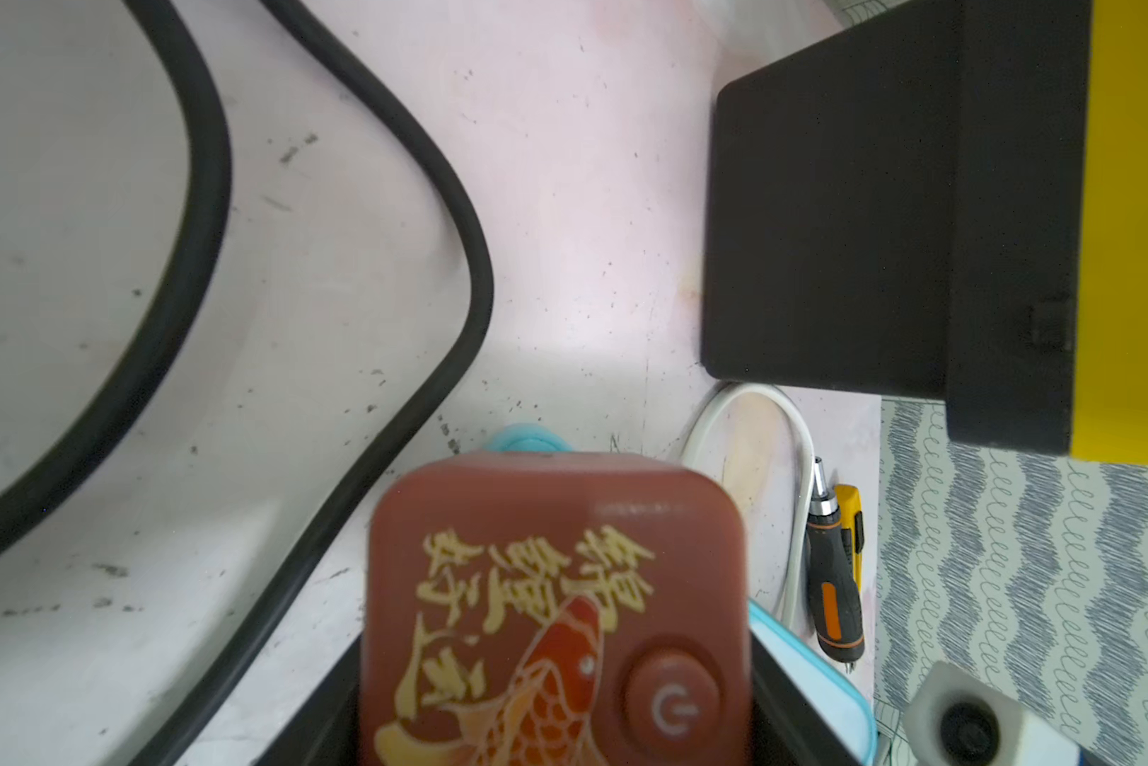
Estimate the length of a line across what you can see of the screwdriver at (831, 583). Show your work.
True size ≈ 15.1 cm
Edges: (814, 458), (842, 662)
Apparent size = √((842 - 814)² + (662 - 458)²) = 206 px
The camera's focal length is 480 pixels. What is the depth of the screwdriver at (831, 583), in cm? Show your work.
Distance = focal length · true size / apparent size = 480 · 15.1 / 206 = 35.2 cm
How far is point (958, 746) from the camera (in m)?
0.154
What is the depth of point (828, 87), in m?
0.197
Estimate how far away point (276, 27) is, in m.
0.109
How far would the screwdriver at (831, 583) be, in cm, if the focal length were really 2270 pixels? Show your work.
Distance = focal length · true size / apparent size = 2270 · 15.1 / 206 = 166.4 cm
